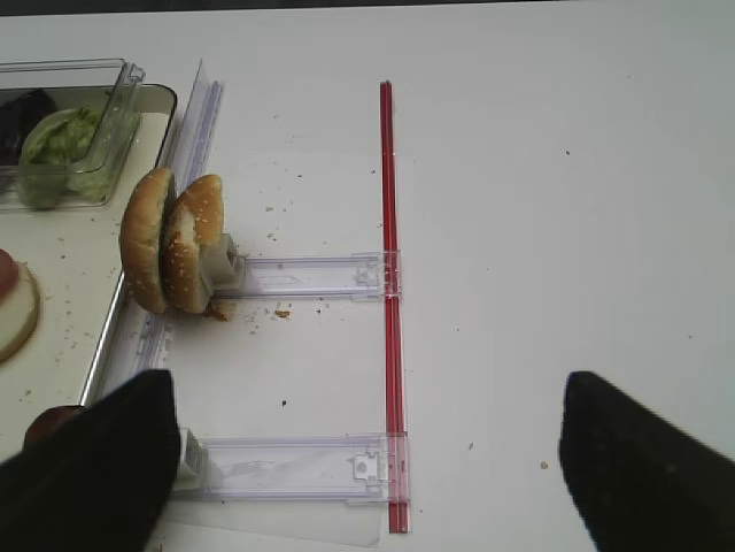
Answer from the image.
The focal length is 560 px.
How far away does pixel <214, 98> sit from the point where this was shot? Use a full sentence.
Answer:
The camera is separated from pixel <214, 98> by 21 in.
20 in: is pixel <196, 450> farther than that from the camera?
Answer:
no
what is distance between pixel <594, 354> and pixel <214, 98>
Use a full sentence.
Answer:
Pixel <594, 354> and pixel <214, 98> sit about 16 in from each other.
